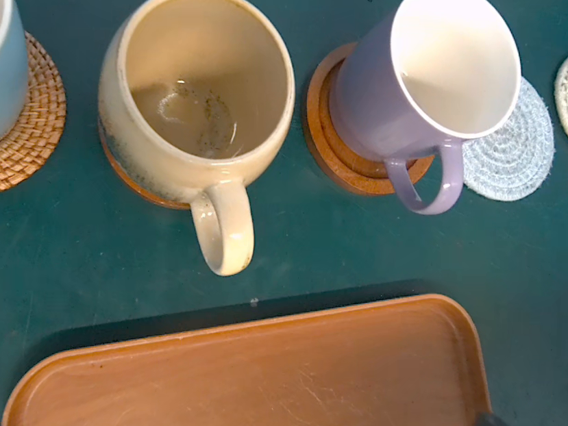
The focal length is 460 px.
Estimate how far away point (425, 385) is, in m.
0.32
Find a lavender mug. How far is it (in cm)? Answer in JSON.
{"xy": [429, 78], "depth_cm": 31.9}
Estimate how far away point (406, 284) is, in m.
0.33
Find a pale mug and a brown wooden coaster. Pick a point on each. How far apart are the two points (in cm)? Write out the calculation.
Pale mug: at (196, 84), depth ≈ 30.1 cm
Brown wooden coaster: at (355, 172), depth ≈ 32.3 cm
Offset in the image plane ≈ 12.3 cm
Depth offset = 32.3 - 30.1 = 2.2 cm
Distance = √(offset in the image plane² + depth offset²) = √(12.3² + 2.2²) = 12.5 cm
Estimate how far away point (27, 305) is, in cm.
26.5
